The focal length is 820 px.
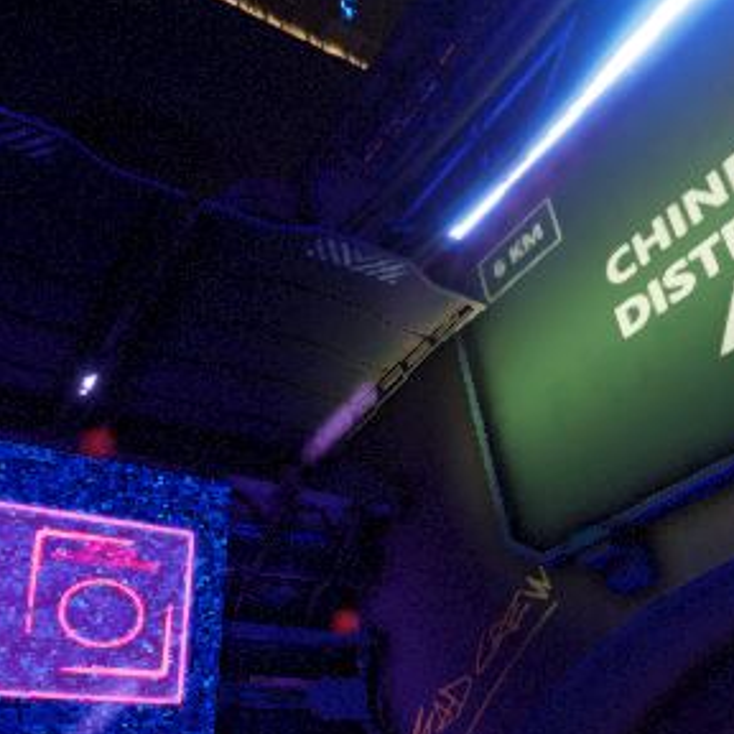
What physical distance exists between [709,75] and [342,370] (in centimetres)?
555

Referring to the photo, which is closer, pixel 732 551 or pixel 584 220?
pixel 732 551

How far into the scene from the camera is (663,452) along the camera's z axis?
33.8 ft

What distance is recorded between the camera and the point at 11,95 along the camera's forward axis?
226 feet

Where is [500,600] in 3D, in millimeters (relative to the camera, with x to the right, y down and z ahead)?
(2007, 3598, 12430)

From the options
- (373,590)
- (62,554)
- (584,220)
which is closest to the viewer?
(62,554)

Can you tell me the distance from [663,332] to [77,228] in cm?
702

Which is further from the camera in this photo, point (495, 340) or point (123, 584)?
point (495, 340)

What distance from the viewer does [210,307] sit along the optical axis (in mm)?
10526

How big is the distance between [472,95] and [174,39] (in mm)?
65616

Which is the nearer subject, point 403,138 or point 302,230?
point 302,230

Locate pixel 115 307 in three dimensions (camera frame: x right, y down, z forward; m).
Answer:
(-3.04, -0.68, 9.81)

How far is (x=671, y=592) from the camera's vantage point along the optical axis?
33.9 ft

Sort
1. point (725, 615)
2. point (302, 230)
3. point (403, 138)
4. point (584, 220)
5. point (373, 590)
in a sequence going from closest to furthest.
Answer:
point (302, 230)
point (725, 615)
point (584, 220)
point (373, 590)
point (403, 138)

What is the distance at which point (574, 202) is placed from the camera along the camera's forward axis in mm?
12722

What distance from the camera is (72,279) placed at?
31.8 feet

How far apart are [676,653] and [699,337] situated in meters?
4.50

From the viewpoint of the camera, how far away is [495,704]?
11.9 metres

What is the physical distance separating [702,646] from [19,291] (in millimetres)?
10306

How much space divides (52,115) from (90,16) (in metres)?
8.18

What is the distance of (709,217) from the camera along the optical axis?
35.6 ft

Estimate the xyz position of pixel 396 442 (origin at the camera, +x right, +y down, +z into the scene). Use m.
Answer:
(0.48, 1.49, 15.60)

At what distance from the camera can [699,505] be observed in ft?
34.2
